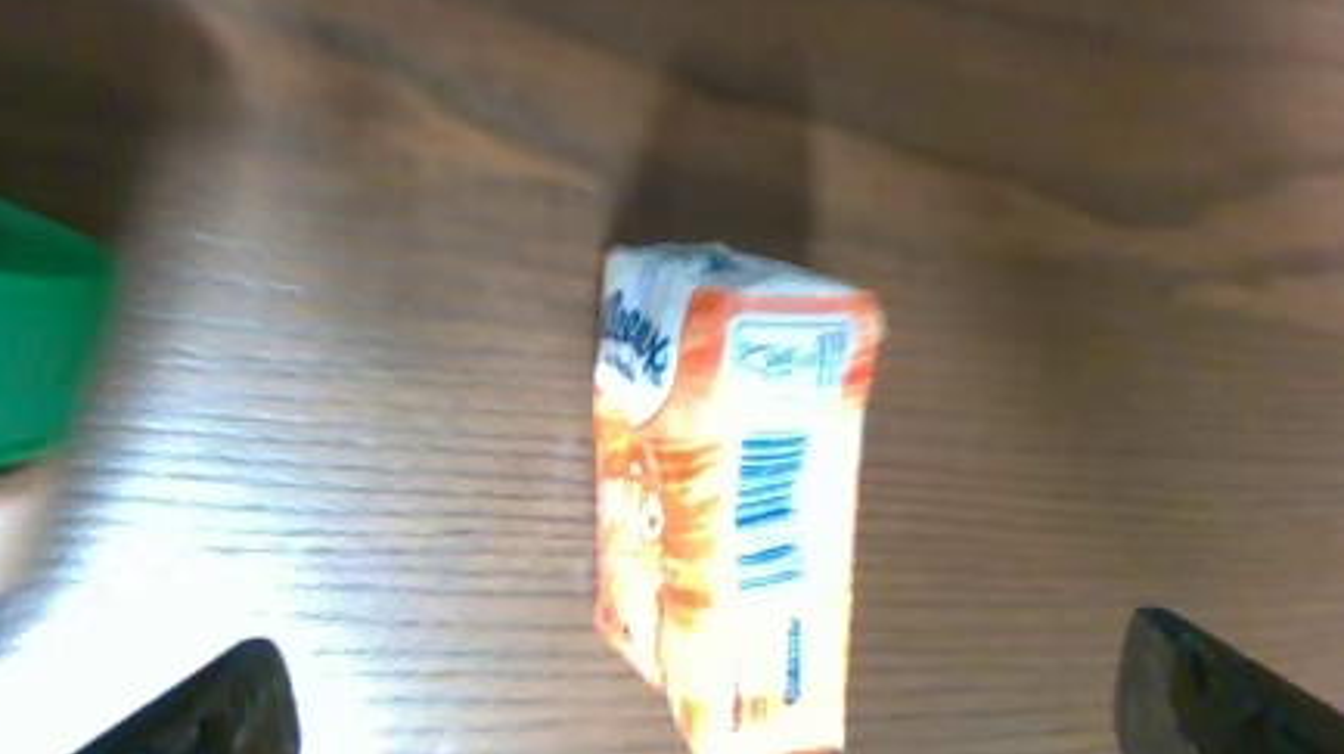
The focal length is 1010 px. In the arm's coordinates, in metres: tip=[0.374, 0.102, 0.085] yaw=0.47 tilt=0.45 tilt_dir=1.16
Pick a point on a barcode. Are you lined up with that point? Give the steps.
Barcode: at (771, 451)
Where the gripper would land: (502, 465)
Gap right in the picture ≈ 0.026 m
Gap up in the picture ≈ 0.014 m
Picture right, in the arm's axes = (cos(yaw), sin(yaw)) = (cos(0.47), sin(0.47)) = (0.892, 0.453)
Picture up, in the arm's axes = (-sin(yaw), cos(yaw)) = (-0.453, 0.892)
Move = gap right * picture right + gap up * picture up = 0.026 * (0.892, 0.453) + 0.014 * (-0.453, 0.892) = (0.017, 0.024) m
New position = tip + move = (0.374, 0.102) + (0.017, 0.024) = (0.391, 0.126) m
Distance to move = sqrt(0.017^2 + 0.024^2) = 0.029 m
Lined up (within 0.02 m)? 0.029 >= 0.02, so no
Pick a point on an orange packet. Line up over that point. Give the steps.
Orange packet: at (737, 336)
Where the gripper would land: (502, 465)
Gap right in the picture ≈ 0.021 m
Gap up in the picture ≈ 0.030 m
Picture right, in the arm's axes = (cos(yaw), sin(yaw)) = (cos(0.47), sin(0.47)) = (0.892, 0.453)
Picture up, in the arm's axes = (-sin(yaw), cos(yaw)) = (-0.453, 0.892)
Move = gap right * picture right + gap up * picture up = 0.021 * (0.892, 0.453) + 0.030 * (-0.453, 0.892) = (0.005, 0.036) m
New position = tip + move = (0.374, 0.102) + (0.005, 0.036) = (0.379, 0.138) m
Distance to move = sqrt(0.005^2 + 0.036^2) = 0.036 m
Already lined up (within 0.02 m)? 0.036 >= 0.02, so no
